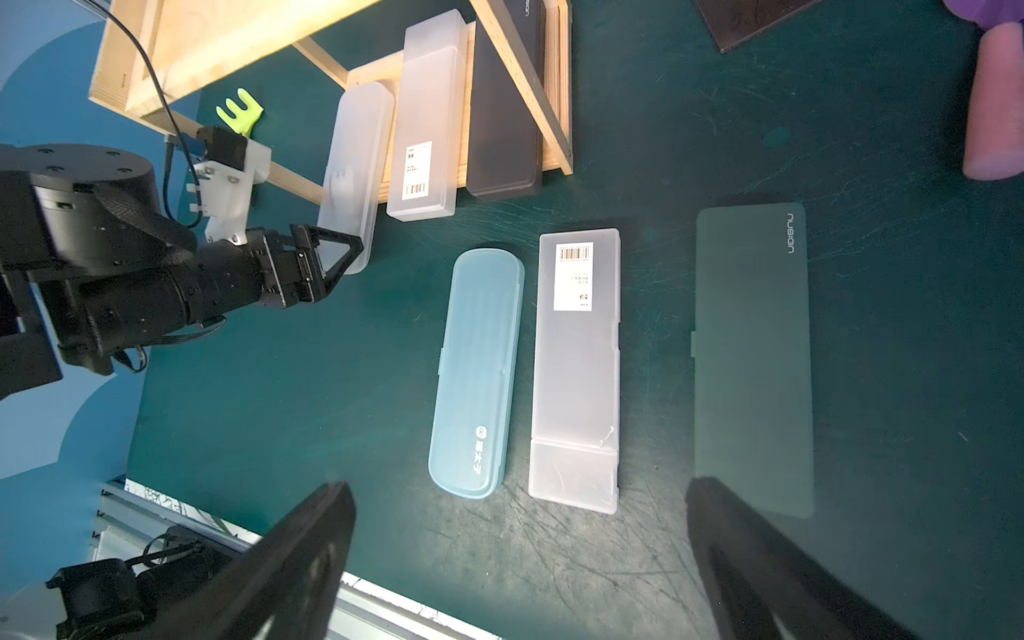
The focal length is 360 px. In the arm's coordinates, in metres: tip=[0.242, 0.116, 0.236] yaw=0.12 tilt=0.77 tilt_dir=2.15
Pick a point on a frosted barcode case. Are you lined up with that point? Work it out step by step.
Frosted barcode case: pixel (574, 441)
Going straight down, the gripper lands at: (617, 430)
Error right in the image ≈ -0.033 m
Error up in the image ≈ -0.009 m
Image right, in the arm's axes = (cos(yaw), sin(yaw)) = (cos(0.12), sin(0.12)) = (0.993, 0.120)
Image up, in the arm's axes = (-sin(yaw), cos(yaw)) = (-0.120, 0.993)
Move = error right × image right + error up × image up = -0.033 × (0.993, 0.120) + (-0.009) × (-0.120, 0.993) = (-0.032, -0.013) m
Goal = tip + move = (0.242, 0.116) + (-0.032, -0.013) = (0.210, 0.103) m
Distance to move = √((-0.032)² + (-0.013)²) = 0.035 m
Lined up (within 0.02 m)? 0.035 ≥ 0.02, so no
